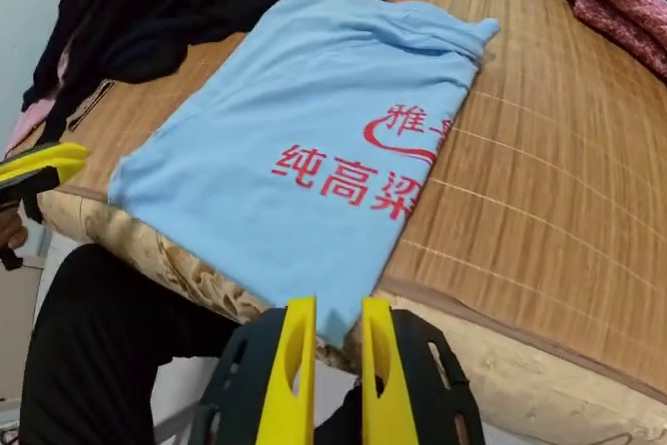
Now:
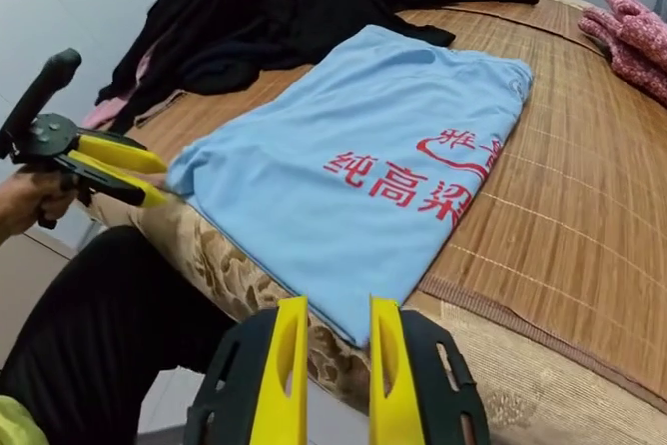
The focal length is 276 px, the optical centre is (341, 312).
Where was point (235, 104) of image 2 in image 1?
[167, 92]
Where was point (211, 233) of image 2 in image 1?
[174, 248]
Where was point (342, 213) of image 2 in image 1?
[298, 221]
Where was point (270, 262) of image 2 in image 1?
[238, 275]
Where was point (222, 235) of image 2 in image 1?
[186, 251]
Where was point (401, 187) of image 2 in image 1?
[352, 182]
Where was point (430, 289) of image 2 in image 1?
[387, 286]
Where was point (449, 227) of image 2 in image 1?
[401, 224]
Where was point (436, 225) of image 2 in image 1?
[390, 225]
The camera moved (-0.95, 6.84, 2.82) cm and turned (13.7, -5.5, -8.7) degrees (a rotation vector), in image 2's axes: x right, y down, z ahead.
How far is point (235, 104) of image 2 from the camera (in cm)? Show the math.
In image 1: (167, 92)
Lens distortion: too large to triangulate
Estimated depth ≈ 44.0 cm
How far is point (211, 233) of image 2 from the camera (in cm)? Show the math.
In image 1: (174, 248)
Lens distortion: too large to triangulate
Estimated depth ≈ 32.3 cm
